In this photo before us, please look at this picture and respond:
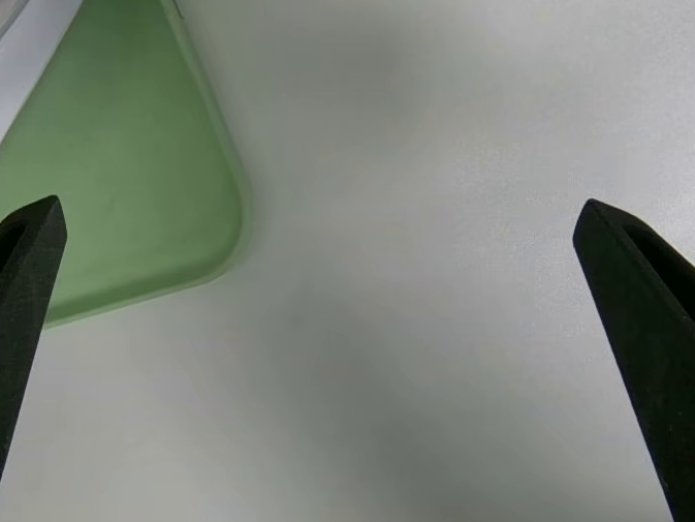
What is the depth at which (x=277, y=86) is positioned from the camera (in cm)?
25.2

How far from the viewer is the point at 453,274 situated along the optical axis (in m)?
0.265

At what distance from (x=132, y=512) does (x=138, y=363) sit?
92 mm

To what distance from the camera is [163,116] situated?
262mm

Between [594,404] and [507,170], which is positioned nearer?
[507,170]

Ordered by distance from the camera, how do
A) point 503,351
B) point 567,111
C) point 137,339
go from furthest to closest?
point 137,339, point 503,351, point 567,111

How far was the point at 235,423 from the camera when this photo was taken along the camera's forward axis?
0.310 metres

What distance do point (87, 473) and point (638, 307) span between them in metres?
0.317

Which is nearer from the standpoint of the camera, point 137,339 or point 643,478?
point 643,478

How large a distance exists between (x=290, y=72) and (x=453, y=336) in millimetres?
121

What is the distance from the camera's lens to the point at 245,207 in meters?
0.269

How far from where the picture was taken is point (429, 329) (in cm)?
27.5

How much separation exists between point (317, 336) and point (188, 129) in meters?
0.101

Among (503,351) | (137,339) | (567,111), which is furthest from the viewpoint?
(137,339)

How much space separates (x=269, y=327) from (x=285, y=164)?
2.84 inches

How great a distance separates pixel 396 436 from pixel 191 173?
0.468ft

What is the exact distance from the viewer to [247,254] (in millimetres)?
279

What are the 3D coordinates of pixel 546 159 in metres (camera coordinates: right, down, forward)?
(0.068, -0.035, 0.244)

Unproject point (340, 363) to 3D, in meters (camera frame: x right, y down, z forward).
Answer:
(-0.004, 0.043, 0.288)

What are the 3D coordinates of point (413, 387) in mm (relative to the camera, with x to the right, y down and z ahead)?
(26, 52, 285)

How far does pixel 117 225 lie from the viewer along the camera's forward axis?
0.283m

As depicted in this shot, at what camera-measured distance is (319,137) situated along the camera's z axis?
256 mm
